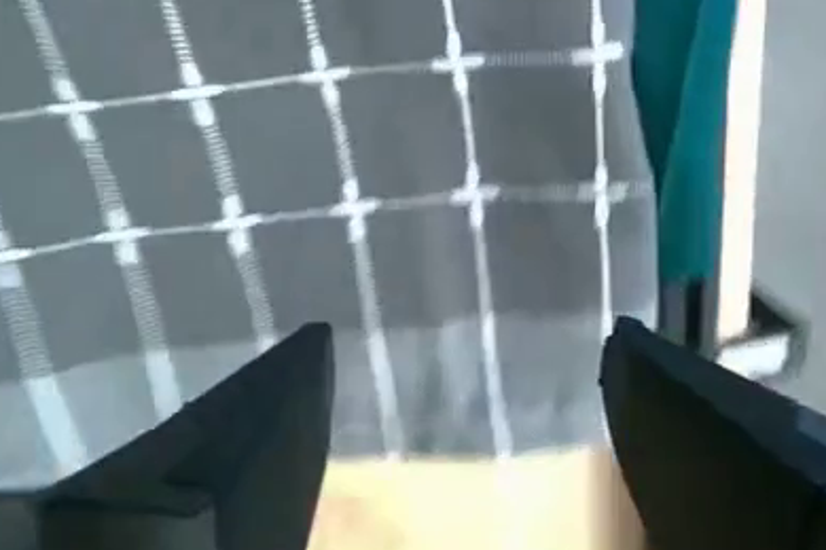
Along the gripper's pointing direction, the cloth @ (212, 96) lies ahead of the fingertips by 11.4 centimetres.
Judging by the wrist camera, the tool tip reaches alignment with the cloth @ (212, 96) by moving up.
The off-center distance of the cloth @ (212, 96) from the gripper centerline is 7.0 centimetres left.
